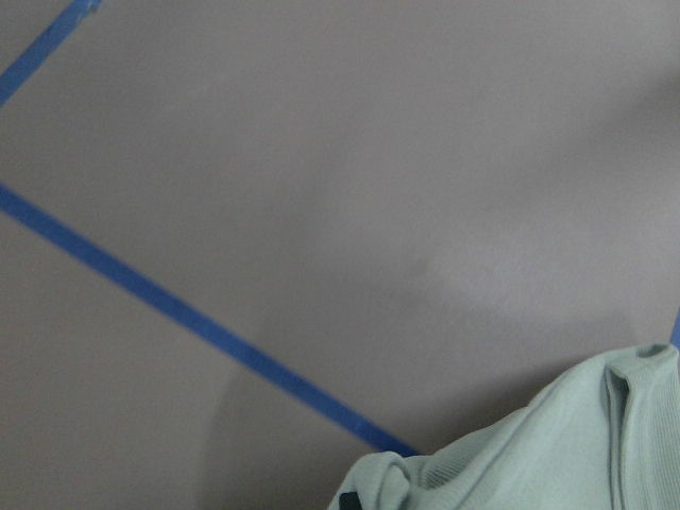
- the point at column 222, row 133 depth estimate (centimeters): 26.2
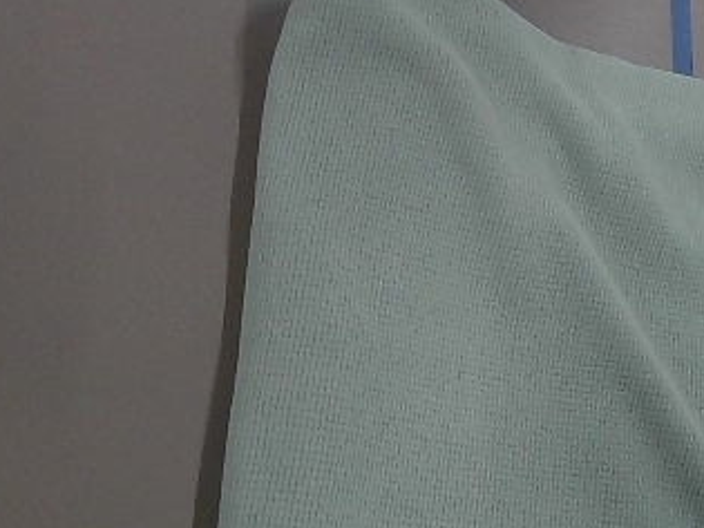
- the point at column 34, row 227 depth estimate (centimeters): 32.6
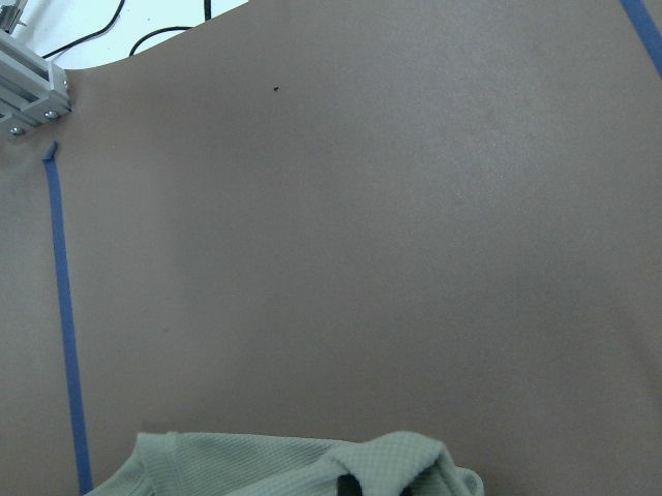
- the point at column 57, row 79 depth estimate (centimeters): 35.5
